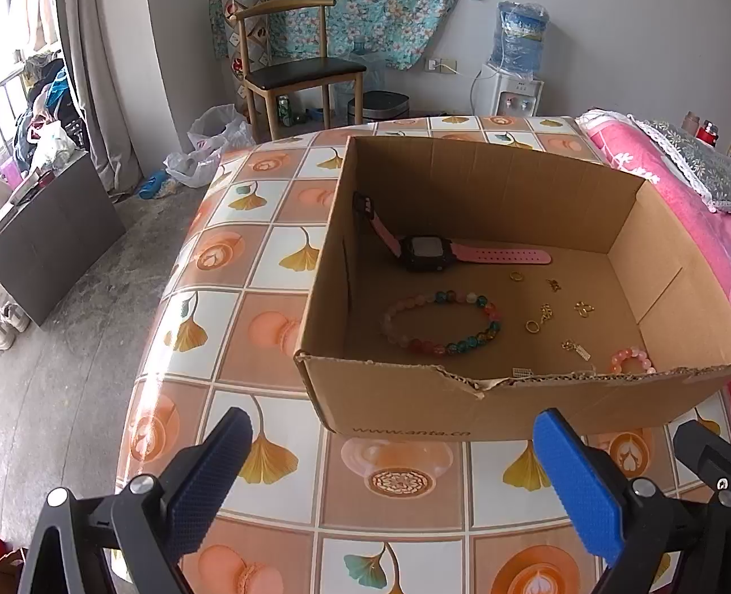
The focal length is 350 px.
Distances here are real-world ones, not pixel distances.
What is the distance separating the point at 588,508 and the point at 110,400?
1.07 m

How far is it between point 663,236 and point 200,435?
1.440 ft

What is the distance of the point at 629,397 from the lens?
6.05 inches

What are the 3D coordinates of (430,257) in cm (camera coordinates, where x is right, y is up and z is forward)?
(6.0, 3.7, 31.8)

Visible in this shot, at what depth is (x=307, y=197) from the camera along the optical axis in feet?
1.38

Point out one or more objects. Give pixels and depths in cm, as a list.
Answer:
- cardboard box [502,407]: 16.7 cm
- table [287,333]: 29.1 cm
- watch [426,251]: 32.2 cm

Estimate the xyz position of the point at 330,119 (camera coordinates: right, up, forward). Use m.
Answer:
(-0.184, 0.886, 1.578)

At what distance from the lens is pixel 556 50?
1.36 m

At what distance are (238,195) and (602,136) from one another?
0.69m

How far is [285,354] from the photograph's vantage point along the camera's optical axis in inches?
10.92

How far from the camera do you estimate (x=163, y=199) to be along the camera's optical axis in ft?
4.39

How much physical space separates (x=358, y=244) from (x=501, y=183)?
5.84 inches

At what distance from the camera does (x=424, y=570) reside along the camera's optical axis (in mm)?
168

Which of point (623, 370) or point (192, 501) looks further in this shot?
point (623, 370)

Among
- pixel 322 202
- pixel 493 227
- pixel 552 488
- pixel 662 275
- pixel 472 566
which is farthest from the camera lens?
pixel 322 202

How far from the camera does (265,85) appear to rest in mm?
1011

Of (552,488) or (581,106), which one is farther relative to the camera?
(581,106)

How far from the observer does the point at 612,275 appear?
0.32 m
